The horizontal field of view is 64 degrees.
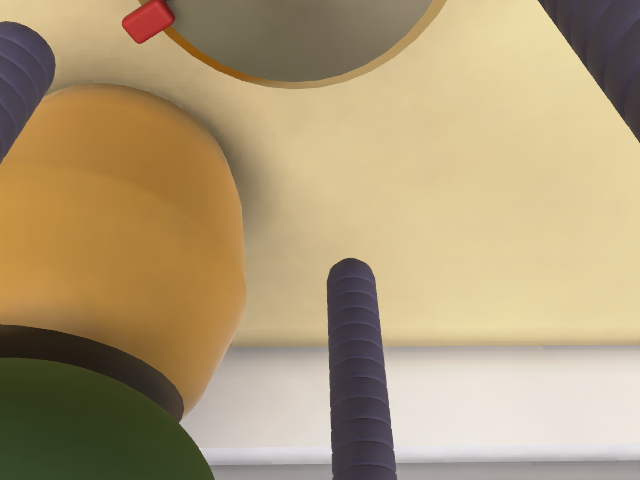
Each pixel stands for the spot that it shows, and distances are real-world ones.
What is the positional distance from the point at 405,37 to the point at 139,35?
0.324 ft

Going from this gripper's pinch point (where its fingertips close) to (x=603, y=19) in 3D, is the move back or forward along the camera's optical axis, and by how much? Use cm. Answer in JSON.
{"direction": "back", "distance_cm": 7.3}

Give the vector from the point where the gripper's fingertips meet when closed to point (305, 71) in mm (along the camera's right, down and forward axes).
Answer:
(0, -32, 68)

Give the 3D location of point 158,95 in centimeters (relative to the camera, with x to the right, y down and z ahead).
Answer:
(-11.6, -10.3, 36.7)

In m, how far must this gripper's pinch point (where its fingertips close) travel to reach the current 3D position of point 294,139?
0.265

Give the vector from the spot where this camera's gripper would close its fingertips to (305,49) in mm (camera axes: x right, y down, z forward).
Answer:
(0, -38, 62)

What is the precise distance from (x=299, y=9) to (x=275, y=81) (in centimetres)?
3.1

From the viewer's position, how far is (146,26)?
18.4 cm

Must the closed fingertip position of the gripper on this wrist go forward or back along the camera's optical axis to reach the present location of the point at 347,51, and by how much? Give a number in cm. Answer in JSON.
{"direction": "forward", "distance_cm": 6.2}

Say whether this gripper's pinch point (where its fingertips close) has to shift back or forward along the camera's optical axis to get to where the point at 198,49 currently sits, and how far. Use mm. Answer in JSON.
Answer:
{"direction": "forward", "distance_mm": 61}

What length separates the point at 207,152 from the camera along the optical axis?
13.80 inches

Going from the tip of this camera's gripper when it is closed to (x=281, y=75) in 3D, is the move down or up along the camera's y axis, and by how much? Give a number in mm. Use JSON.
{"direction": "up", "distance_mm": 31}

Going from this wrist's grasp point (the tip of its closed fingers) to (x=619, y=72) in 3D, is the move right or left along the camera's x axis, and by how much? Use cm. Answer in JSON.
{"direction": "right", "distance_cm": 4.0}

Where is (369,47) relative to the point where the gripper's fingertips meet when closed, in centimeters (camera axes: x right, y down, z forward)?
(2.5, -3.9, 6.1)

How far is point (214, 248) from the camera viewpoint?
0.989ft

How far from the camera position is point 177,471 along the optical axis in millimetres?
204

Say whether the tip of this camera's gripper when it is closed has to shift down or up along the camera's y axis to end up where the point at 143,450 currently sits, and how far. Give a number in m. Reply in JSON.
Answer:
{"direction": "down", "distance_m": 0.116}

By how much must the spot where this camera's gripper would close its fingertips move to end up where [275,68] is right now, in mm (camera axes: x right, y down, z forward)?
(-12, -33, 67)

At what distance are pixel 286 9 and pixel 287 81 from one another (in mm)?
29

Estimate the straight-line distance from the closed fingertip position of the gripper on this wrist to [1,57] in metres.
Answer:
0.067
